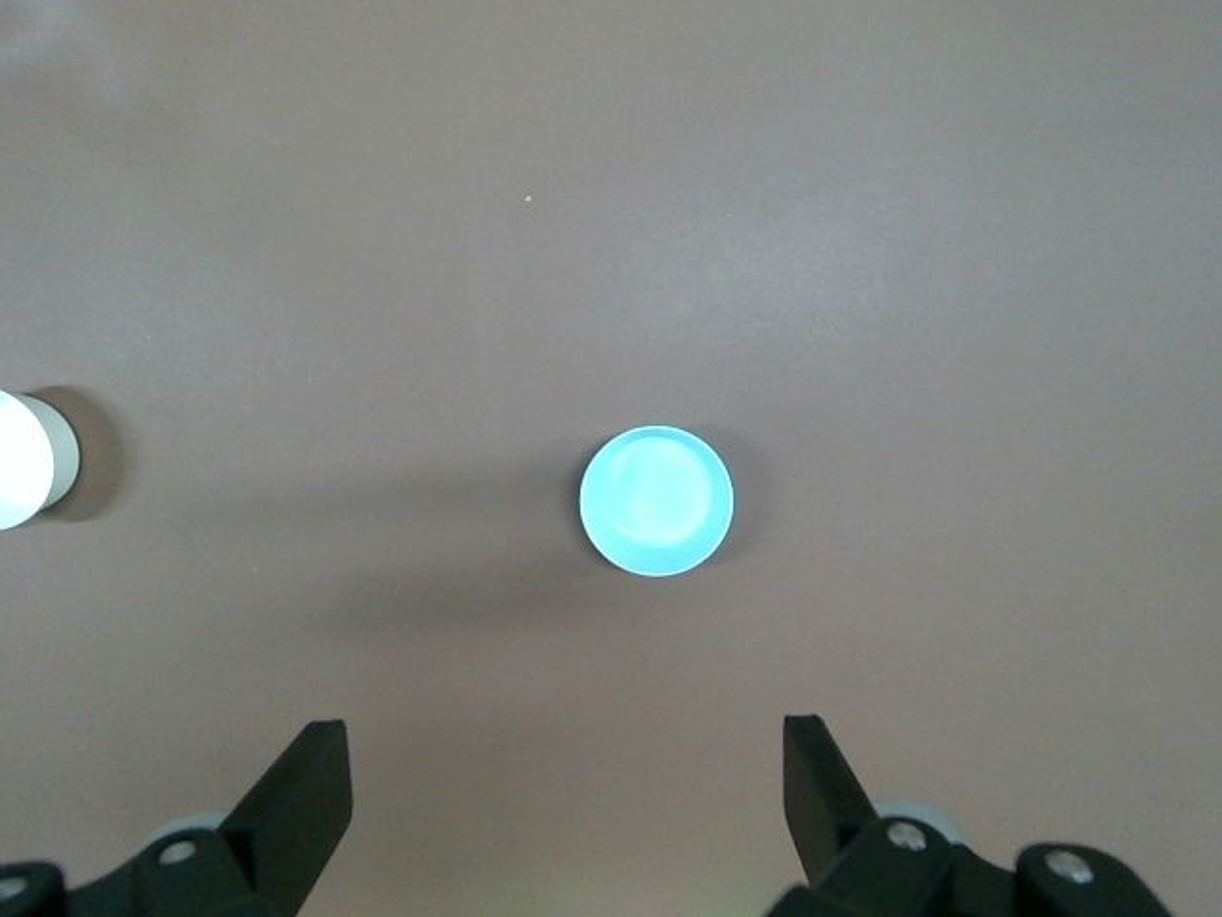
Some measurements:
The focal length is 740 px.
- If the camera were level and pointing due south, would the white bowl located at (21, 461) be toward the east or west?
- east
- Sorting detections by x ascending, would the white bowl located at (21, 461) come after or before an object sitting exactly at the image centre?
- before
